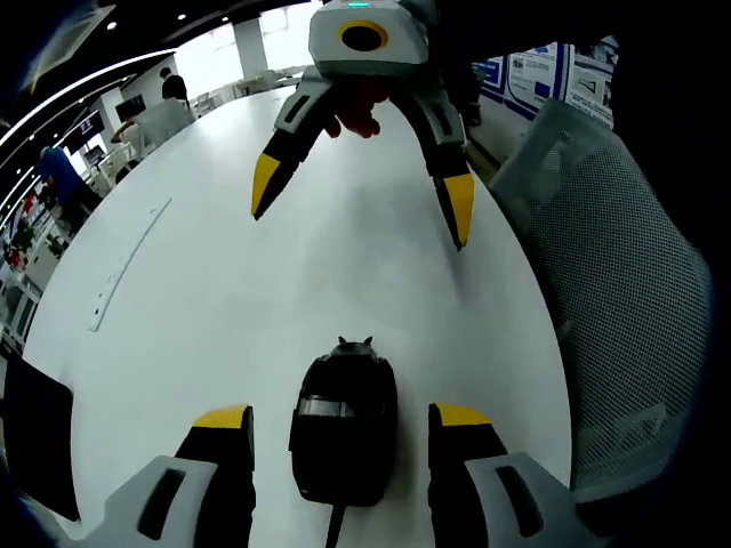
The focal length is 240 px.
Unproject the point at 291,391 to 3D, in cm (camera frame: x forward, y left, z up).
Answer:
(17.2, 4.6, -7.7)

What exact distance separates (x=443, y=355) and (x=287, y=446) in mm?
141

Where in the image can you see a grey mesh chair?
[616, 308]

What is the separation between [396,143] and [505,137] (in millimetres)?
2218

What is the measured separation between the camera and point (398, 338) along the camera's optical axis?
0.193 meters

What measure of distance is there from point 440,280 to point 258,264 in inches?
7.38

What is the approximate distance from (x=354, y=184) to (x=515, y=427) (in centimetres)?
34.6

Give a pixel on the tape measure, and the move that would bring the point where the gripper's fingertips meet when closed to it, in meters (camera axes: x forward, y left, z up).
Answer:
(344, 424), offset (-0.034, 0.007, 0.009)

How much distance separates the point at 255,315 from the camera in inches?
8.29

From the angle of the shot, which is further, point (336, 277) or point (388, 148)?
point (388, 148)

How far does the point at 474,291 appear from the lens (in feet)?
0.707

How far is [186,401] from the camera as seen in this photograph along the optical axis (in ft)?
0.534

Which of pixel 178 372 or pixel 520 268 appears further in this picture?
pixel 520 268

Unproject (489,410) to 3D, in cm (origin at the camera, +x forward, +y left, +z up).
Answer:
(15.3, -10.8, -9.4)

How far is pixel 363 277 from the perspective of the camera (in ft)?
0.753

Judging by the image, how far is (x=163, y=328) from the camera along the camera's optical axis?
0.205m

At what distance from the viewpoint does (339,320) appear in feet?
0.673

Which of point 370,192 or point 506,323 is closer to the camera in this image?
point 506,323

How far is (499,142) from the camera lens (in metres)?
1.765
